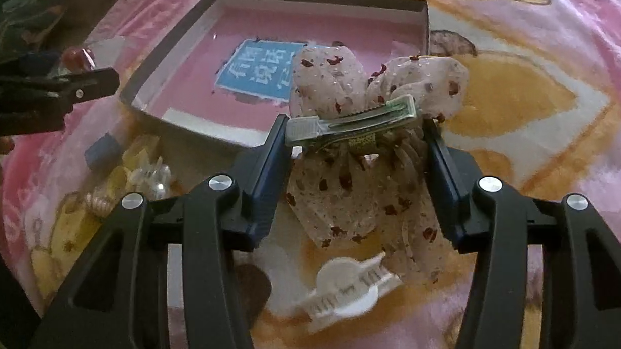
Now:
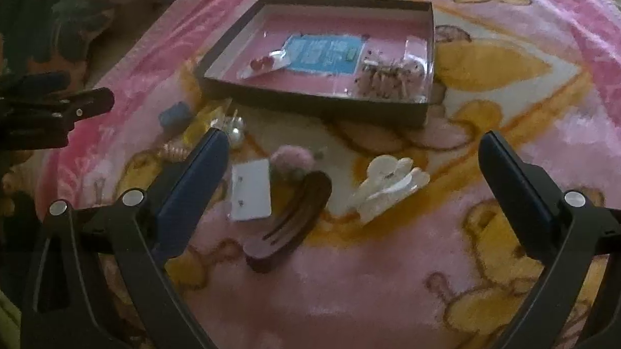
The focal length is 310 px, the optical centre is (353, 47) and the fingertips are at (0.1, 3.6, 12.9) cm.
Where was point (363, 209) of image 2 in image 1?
[314, 310]
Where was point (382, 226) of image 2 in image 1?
[339, 334]
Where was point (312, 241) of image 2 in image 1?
[249, 343]
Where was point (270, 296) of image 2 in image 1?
out of view
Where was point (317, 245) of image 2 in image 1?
out of view
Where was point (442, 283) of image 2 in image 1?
out of view
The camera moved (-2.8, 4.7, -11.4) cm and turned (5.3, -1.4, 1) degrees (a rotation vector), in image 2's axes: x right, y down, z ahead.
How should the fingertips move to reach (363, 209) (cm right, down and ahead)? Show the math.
In image 1: (314, 310)
Lens distortion: too large to triangulate
Depth by eye ≈ 23.8 cm
Right of the camera ≈ 0.8 cm
Down from the camera ≈ 13.9 cm
Offset = (right, down, depth) - fingertips = (0.8, 13.9, 23.8) - (0.1, 3.6, 12.9) = (0.7, 10.3, 10.9) cm
Between the fingers? no
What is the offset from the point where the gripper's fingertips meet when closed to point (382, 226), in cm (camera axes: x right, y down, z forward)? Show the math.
In image 1: (339, 334)
Lens distortion: too large to triangulate
Depth by eye ≈ 23.2 cm
Right of the camera ≈ 2.5 cm
Down from the camera ≈ 15.3 cm
Offset = (right, down, depth) - fingertips = (2.5, 15.3, 23.2) - (0.1, 3.6, 12.9) = (2.4, 11.7, 10.3) cm
Between the fingers? no
